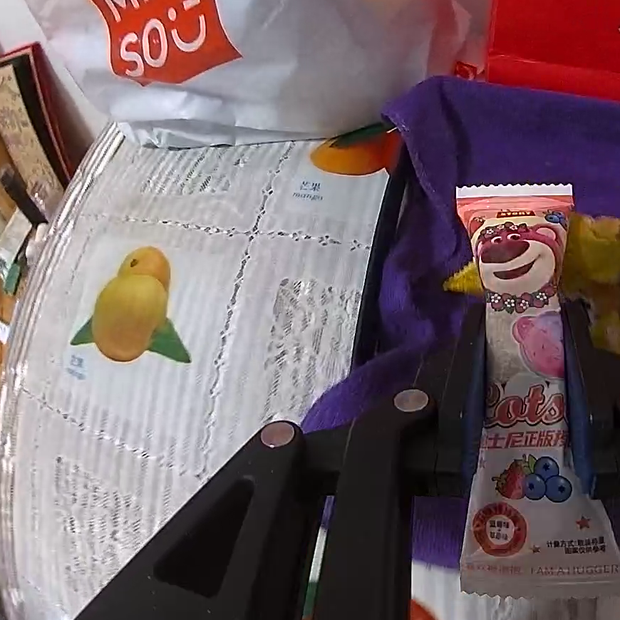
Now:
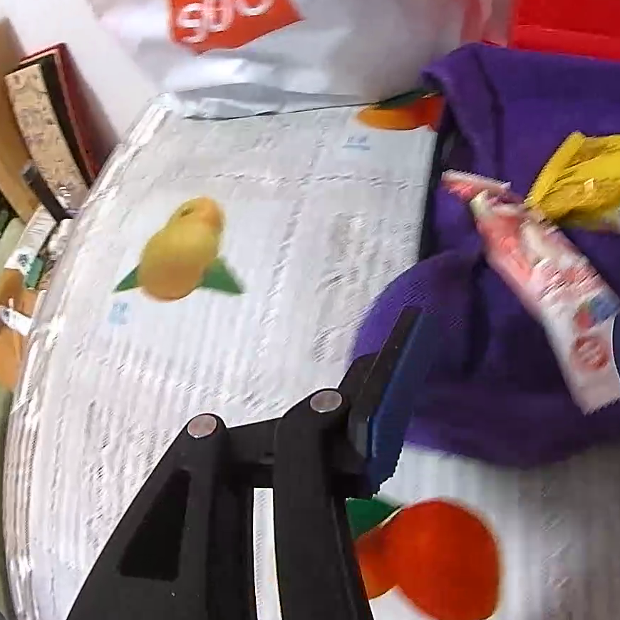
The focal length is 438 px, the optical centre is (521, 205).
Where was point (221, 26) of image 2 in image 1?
[158, 61]
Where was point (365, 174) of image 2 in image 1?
[315, 231]
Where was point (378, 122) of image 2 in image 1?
[333, 164]
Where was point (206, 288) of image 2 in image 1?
[155, 352]
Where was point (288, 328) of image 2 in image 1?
[234, 406]
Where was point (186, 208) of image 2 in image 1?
[135, 257]
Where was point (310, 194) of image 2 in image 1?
[257, 251]
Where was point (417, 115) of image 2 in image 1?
[376, 156]
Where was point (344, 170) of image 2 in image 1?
[293, 225]
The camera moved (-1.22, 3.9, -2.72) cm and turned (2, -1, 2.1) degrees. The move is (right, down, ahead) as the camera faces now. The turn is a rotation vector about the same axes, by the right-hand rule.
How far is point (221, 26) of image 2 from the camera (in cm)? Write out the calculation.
Match in image 1: (158, 61)
Lens distortion: too large to triangulate
Estimated depth ≈ 18.4 cm
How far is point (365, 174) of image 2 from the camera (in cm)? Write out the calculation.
Match in image 1: (315, 231)
Lens distortion: too large to triangulate
Estimated depth ≈ 22.4 cm
